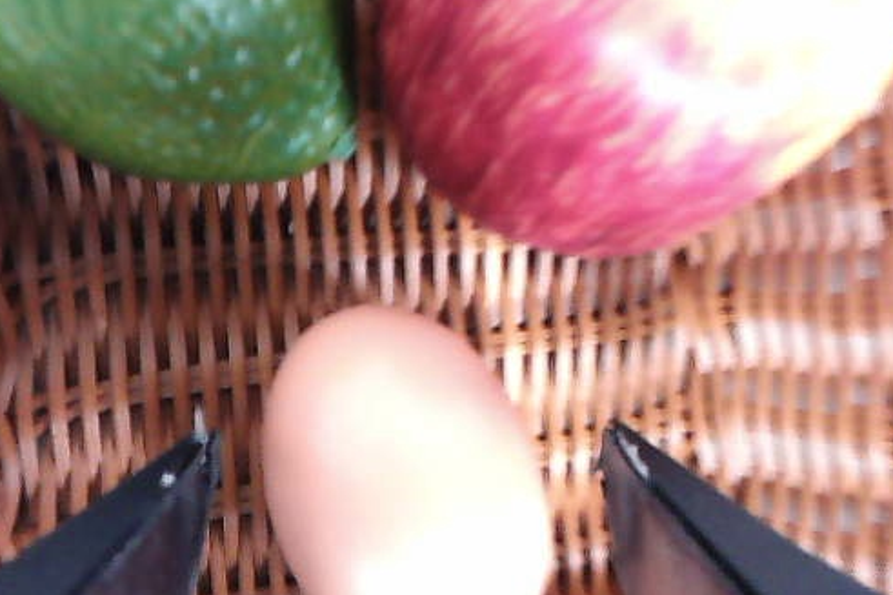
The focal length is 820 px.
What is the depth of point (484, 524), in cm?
12.1
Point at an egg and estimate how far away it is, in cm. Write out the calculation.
Position in the image: (408, 508)
Edge pixels: (273, 524), (538, 464)
Apparent span = √((538 − 273)² + (524 − 464)²) = 272 px
Actual span ≈ 4.2 cm
Distance from the camera = focal length × actual span ÷ apparent span = 820 × 4.2 ÷ 272 = 12.7 cm
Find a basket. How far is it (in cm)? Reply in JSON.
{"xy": [33, 310], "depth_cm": 14.4}
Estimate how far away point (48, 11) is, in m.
0.099
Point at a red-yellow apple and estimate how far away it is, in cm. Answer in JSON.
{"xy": [642, 13], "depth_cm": 9.2}
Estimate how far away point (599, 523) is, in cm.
16.8
